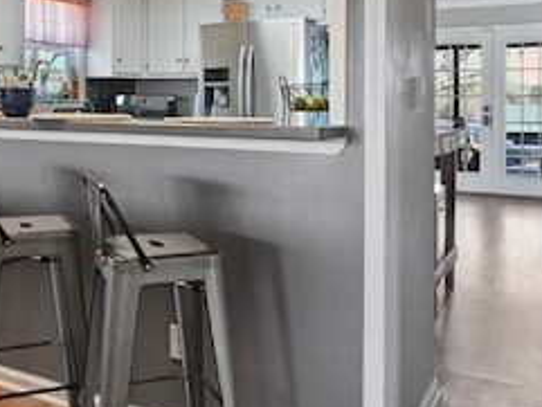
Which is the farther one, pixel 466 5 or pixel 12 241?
pixel 466 5

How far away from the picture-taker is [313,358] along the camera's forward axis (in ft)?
6.99

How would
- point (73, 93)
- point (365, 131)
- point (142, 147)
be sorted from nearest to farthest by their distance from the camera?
1. point (365, 131)
2. point (142, 147)
3. point (73, 93)

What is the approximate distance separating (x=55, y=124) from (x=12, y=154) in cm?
32

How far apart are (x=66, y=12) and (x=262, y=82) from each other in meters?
1.83

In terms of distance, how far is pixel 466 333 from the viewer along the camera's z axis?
363 centimetres

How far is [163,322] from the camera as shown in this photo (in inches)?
94.1

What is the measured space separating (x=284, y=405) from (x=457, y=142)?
2698 mm

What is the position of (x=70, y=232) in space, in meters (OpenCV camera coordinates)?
(-0.63, 0.09, 2.15)

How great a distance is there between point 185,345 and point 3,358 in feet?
3.42

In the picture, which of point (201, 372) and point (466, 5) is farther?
point (466, 5)

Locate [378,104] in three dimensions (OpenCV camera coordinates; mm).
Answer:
(293, -278, 1913)

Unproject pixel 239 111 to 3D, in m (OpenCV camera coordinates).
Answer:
(-0.25, -0.71, 5.18)

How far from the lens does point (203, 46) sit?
543 cm

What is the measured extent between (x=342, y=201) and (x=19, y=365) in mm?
1535

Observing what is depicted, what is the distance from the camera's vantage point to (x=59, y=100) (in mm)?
5541

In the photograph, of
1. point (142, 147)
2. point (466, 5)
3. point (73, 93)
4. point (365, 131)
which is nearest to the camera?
point (365, 131)

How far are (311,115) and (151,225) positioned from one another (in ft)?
2.18

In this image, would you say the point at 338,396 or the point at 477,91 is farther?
the point at 477,91

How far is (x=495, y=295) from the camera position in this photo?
4339 mm

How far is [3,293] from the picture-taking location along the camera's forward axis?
270 centimetres

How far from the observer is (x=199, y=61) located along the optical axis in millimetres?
5575

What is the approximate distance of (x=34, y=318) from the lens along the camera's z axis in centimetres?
265
